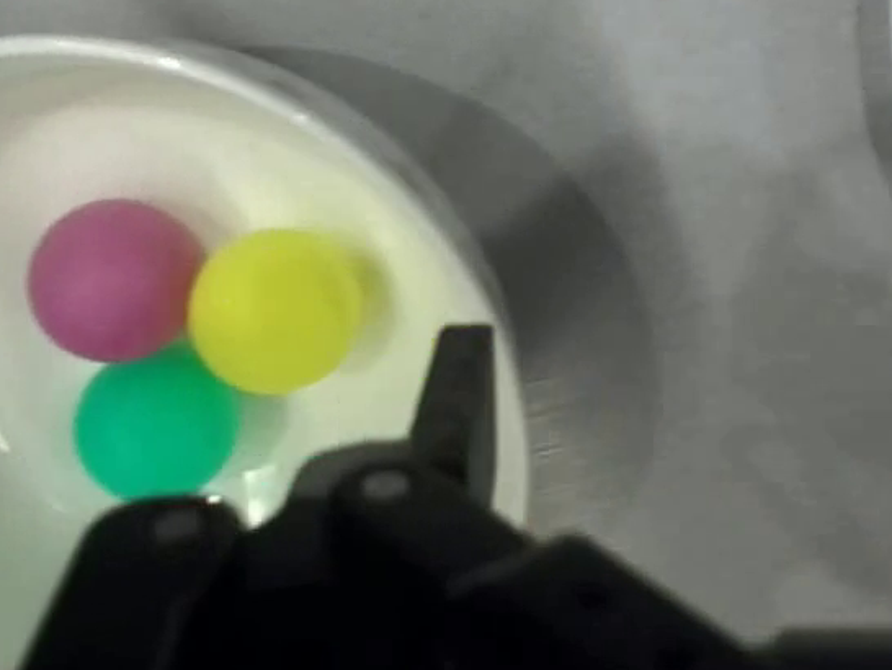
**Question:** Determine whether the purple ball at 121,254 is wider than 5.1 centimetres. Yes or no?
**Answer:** no

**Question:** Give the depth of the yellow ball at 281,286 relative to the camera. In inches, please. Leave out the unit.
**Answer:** 11.1

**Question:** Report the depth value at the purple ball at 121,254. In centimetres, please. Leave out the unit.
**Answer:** 28.5

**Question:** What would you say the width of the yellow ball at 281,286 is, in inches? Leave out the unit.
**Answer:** 1.6

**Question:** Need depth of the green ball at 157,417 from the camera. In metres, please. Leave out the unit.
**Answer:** 0.292

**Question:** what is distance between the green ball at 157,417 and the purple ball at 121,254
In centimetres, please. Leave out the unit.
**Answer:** 4.1

